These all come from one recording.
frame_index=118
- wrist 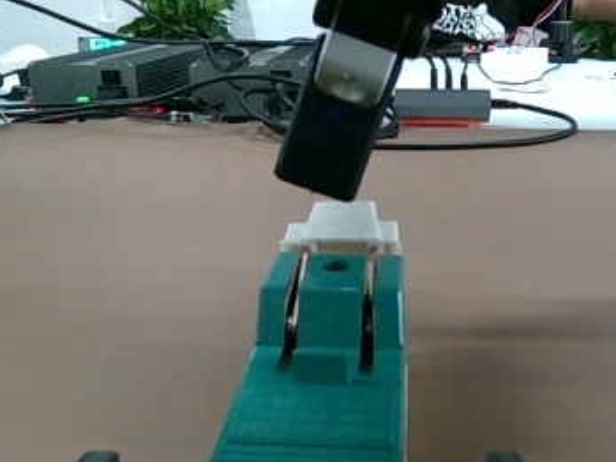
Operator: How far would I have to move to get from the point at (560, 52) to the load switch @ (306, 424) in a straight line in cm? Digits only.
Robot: 118.4
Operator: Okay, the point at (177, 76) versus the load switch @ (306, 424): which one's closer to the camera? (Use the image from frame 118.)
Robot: load switch @ (306, 424)
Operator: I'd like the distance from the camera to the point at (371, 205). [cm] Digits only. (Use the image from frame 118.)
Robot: 24.2
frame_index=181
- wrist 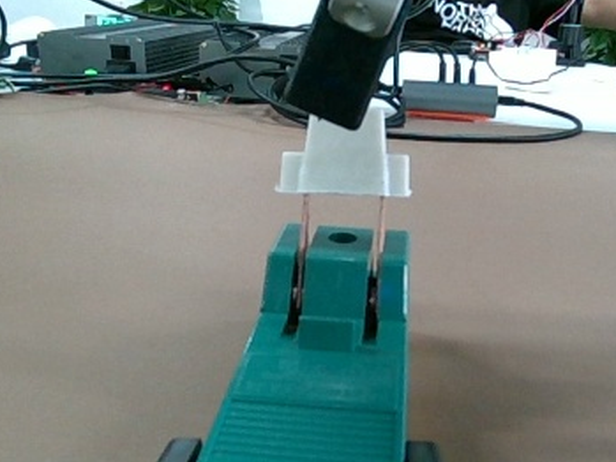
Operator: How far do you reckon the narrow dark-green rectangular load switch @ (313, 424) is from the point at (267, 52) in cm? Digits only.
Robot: 58.9
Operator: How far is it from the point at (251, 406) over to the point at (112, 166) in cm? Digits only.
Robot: 32.8
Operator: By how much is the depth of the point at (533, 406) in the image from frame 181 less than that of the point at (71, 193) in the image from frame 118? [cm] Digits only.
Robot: 25.3
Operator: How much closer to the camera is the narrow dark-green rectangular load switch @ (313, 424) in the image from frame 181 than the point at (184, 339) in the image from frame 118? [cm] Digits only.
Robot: 11.6
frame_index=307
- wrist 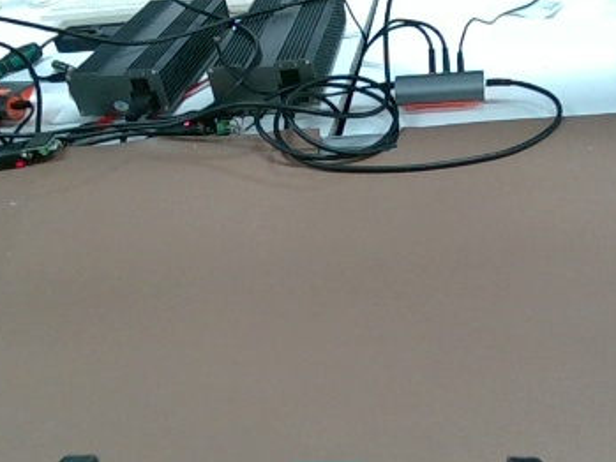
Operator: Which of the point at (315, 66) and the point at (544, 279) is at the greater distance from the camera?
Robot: point at (315, 66)
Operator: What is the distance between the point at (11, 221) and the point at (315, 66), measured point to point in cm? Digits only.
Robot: 34.8
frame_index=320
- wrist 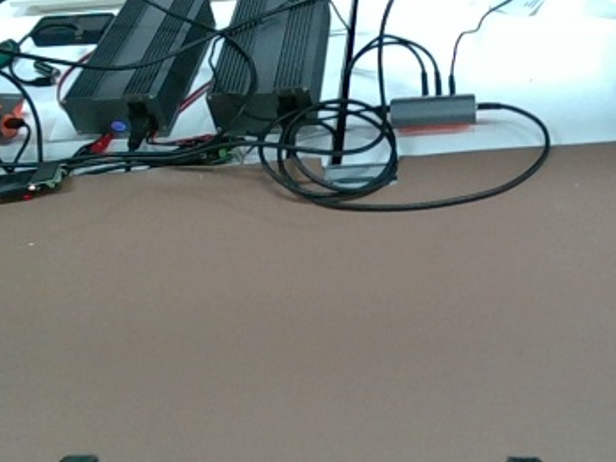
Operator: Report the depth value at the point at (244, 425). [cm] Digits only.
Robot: 54.8
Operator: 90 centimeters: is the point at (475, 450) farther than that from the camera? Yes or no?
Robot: no
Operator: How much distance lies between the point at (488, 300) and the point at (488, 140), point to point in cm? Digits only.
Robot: 21.6
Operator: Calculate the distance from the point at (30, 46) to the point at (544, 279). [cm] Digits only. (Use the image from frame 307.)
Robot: 86.1
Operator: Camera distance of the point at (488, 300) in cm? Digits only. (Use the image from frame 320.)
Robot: 58.6
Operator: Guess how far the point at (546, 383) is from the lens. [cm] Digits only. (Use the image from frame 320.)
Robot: 52.1
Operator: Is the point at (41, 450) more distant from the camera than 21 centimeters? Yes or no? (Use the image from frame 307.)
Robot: yes
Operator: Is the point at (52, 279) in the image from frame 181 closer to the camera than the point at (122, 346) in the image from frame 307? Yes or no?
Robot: yes
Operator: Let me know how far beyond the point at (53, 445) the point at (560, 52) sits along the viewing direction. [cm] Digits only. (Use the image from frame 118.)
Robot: 98.4
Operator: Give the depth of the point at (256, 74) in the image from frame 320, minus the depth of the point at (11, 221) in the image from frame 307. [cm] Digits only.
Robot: 10.7
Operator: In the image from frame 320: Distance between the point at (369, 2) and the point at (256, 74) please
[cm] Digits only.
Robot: 28.1
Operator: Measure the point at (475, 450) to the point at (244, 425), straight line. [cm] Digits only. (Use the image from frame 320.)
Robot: 18.2
